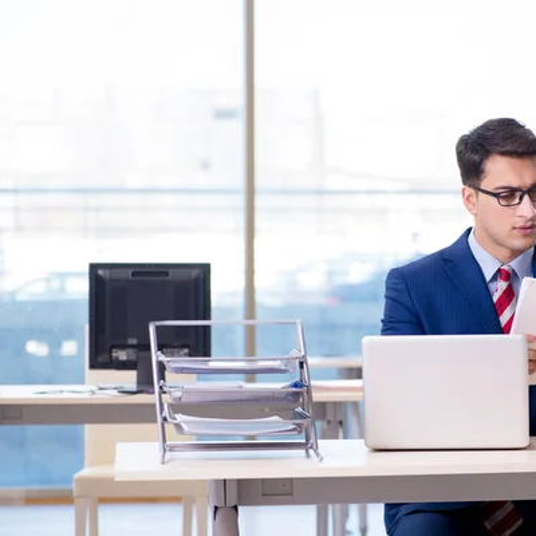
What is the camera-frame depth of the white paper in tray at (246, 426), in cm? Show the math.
Edges: (180, 426), (302, 428)
Physical size parallel to the image plane ~ 22.2 cm
Size in pixels = sqrt((302 - 180)**2 + (428 - 426)**2) = 122 px
Focal length ~ 1220 px
Depth = focal length * physical size / size in pixels = 1220 * 22.2 / 122 = 222.0 cm
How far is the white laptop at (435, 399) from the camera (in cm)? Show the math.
Edges: (362, 392), (529, 392)
Physical size parallel to the image plane ~ 30.1 cm
Size in pixels = 529 - 362 = 167 px
Depth = focal length * physical size / size in pixels = 1220 * 30.1 / 167 = 219.9 cm
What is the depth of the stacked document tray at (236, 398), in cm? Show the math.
Edges: (152, 390), (311, 390)
Physical size parallel to the image plane ~ 29.4 cm
Size in pixels = 311 - 152 = 159 px
Depth = focal length * physical size / size in pixels = 1220 * 29.4 / 159 = 225.6 cm
